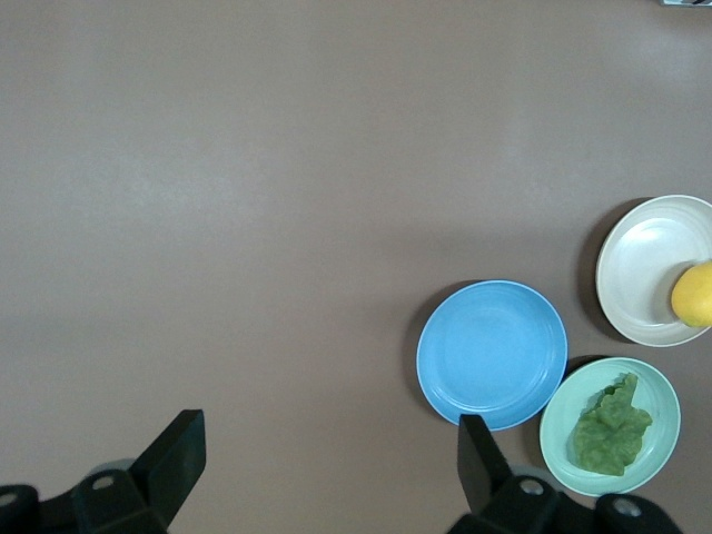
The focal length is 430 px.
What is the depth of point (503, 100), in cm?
53.0
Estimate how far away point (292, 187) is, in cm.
52.1
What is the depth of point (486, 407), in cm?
56.8
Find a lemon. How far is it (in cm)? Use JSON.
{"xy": [694, 294], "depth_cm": 53.7}
